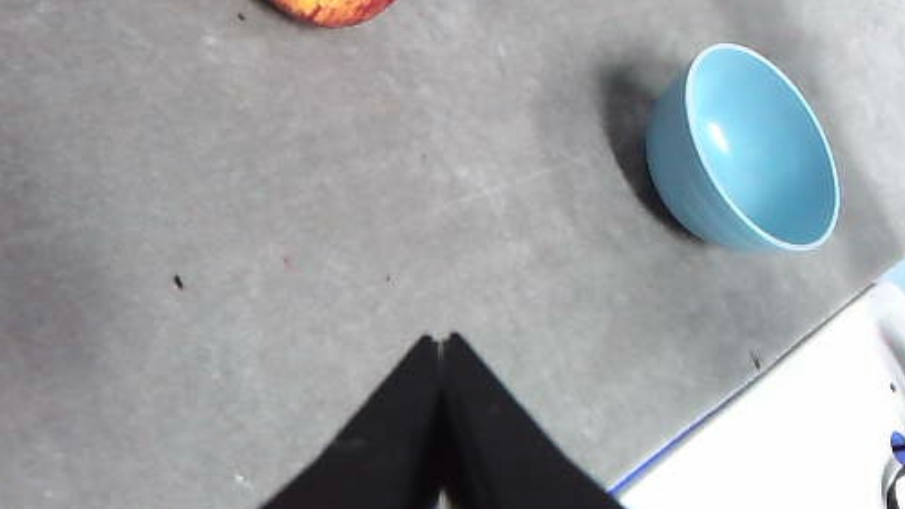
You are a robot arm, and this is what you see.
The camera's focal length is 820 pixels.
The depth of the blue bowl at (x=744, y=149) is fifty-one centimetres.
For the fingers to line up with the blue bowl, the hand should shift nineteen centimetres right.
